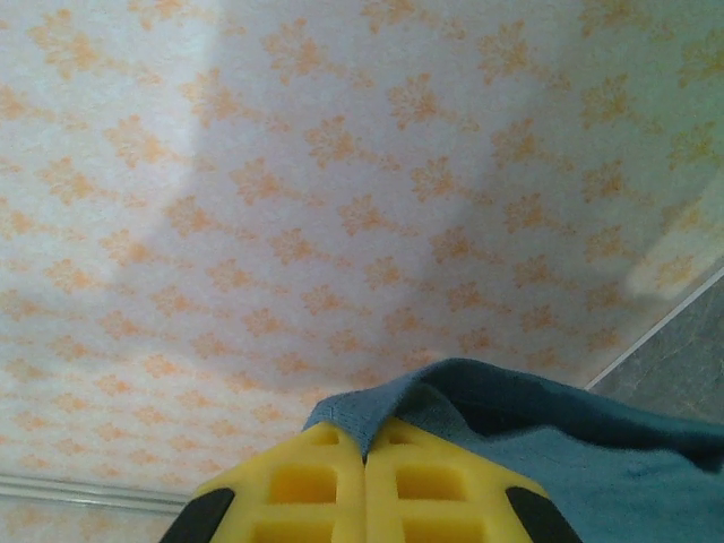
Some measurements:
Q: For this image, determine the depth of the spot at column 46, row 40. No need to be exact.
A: 15in
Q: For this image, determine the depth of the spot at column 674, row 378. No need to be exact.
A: 23in
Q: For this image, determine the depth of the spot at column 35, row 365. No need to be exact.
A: 25in
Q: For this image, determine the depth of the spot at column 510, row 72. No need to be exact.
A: 17in
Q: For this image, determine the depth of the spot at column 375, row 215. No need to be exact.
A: 20in
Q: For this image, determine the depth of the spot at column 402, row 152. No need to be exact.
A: 18in
